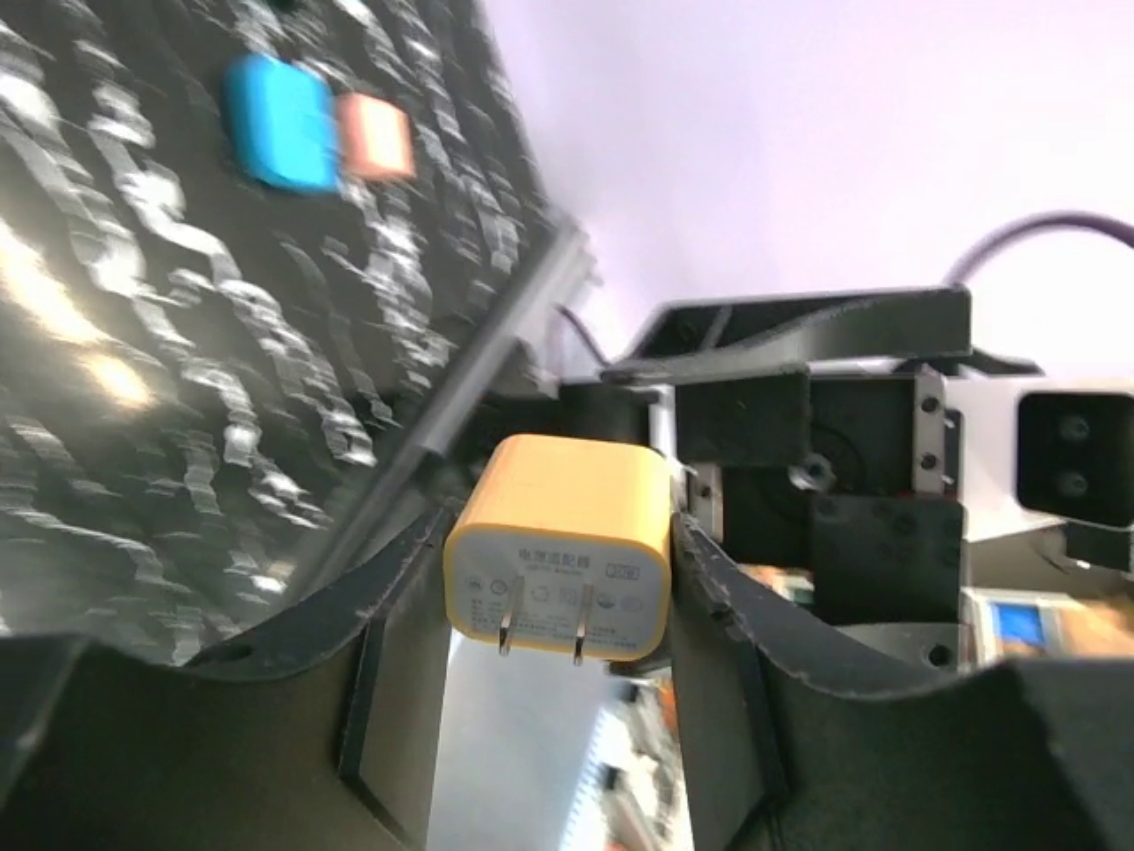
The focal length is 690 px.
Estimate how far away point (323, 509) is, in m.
0.430
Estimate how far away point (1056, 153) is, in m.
0.601
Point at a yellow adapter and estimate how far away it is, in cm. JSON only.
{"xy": [557, 548], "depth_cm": 12.5}
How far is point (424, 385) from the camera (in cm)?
52.5
